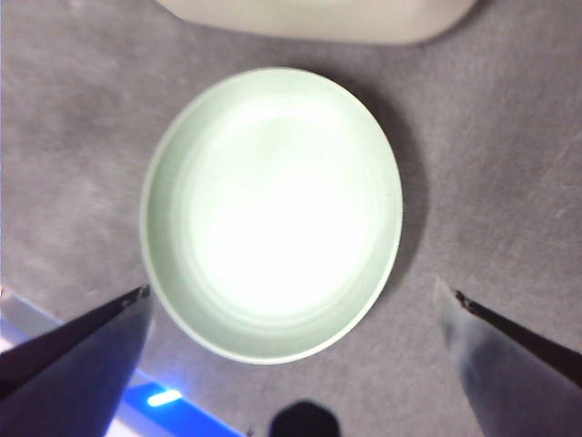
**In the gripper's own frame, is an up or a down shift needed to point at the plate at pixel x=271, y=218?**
down

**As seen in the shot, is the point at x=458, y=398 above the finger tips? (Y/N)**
N

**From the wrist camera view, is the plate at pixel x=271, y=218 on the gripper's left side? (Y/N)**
Y

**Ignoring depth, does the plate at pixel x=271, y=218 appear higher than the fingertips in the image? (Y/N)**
Y

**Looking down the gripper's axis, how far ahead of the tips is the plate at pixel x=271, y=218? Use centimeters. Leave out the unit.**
16.5

